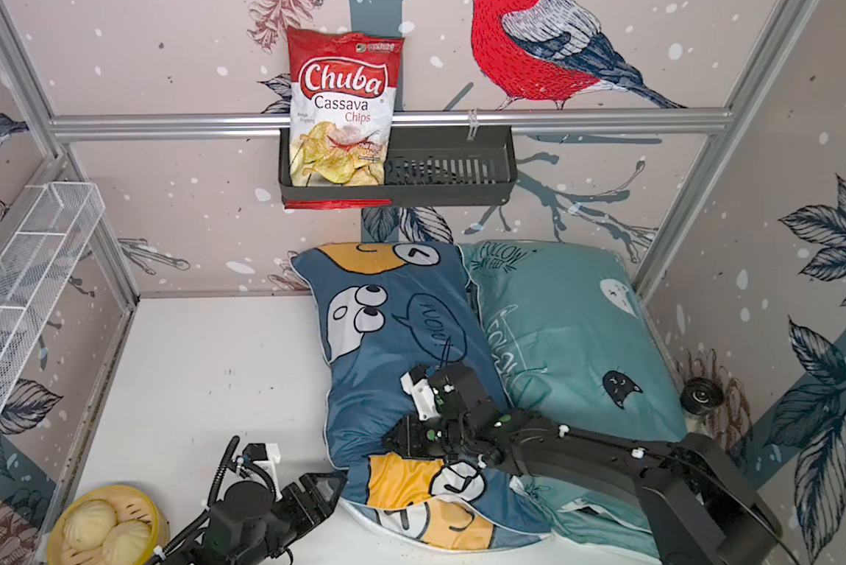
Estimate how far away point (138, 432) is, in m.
1.021
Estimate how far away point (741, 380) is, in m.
0.953
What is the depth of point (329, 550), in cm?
86.5
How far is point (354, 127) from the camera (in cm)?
87.2
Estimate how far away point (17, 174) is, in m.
0.922
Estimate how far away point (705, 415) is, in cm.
92.7
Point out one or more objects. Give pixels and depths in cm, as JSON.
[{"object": "red Chuba chips bag", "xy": [345, 85], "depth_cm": 84.4}, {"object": "black wire shelf basket", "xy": [427, 166], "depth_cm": 108.4}, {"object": "horizontal aluminium bar", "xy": [57, 118], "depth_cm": 94.3}, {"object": "white wire mesh basket", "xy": [12, 288], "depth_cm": 81.3}]
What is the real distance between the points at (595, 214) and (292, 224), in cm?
64.8
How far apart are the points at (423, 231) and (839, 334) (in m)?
0.719
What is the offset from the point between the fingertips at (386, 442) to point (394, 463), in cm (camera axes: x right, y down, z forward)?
1.1, 2.8, -3.3
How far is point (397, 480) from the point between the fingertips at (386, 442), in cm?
6.9
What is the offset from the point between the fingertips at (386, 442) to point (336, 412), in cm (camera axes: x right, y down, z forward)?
-8.5, -4.5, 4.0
